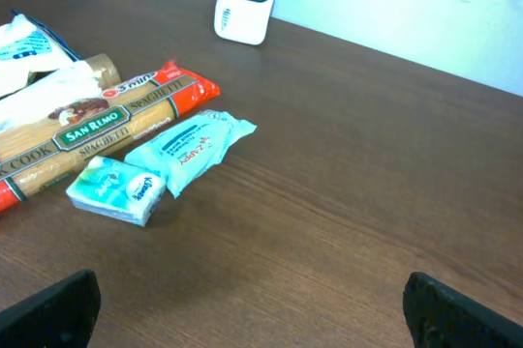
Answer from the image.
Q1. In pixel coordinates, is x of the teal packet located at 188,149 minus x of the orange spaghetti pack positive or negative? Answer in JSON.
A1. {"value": "positive"}

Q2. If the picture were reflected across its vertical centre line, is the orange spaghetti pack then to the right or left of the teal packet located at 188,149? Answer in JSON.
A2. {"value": "right"}

